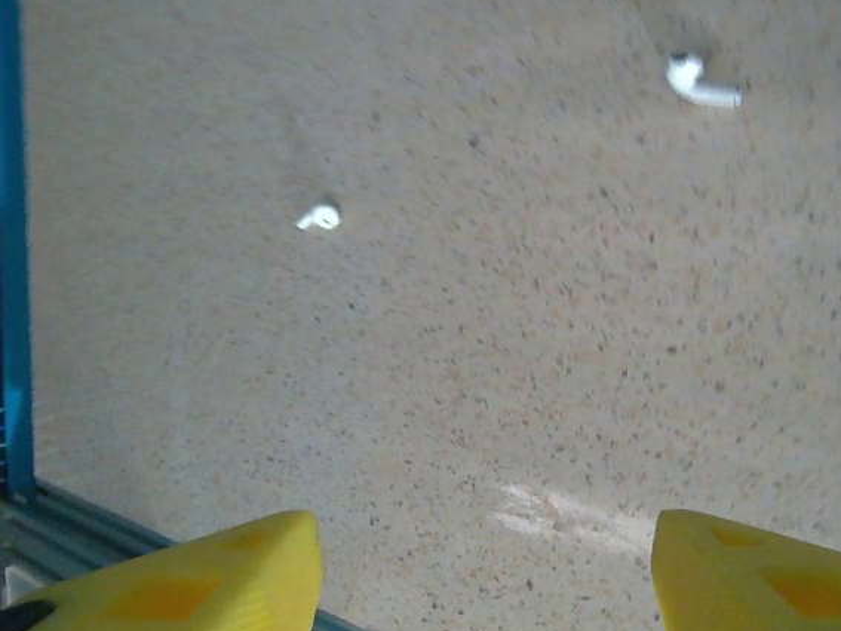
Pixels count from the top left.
**Quick one: lateral offset from the jaws to the stemmed earbud (mm)?**
Compared with the fingertips, the stemmed earbud sits off to the side by 82 millimeters to the right.

**How much does the wrist need to advance for the fingertips to be even with the stemmed earbud (mm)?**
The remaining forward travel before the fingers are even with the stemmed earbud is 180 millimeters.

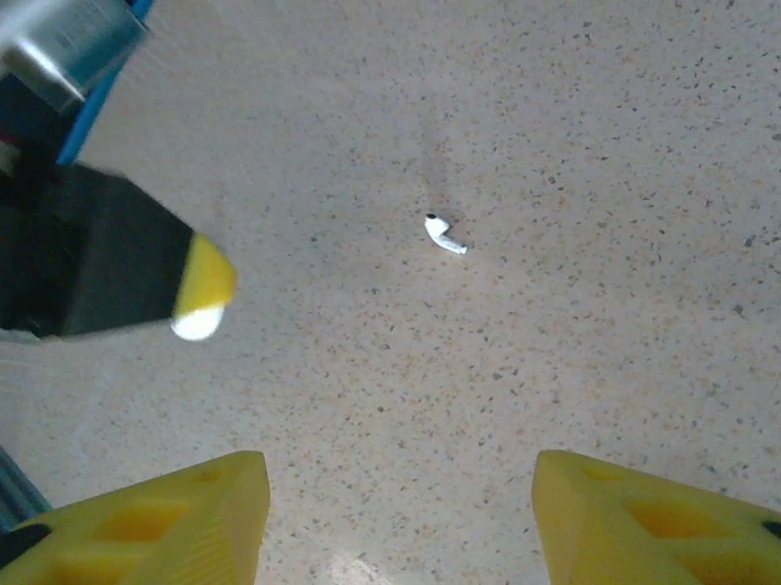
**Quick one: lateral offset from the jaws to the earbud (mm)?**
Compared with the fingertips, the earbud sits off to the side by 26 millimeters to the right.

**How much does the wrist need to advance for the fingertips to be even with the earbud (mm)?**
The remaining forward travel before the fingers are even with the earbud is 204 millimeters.

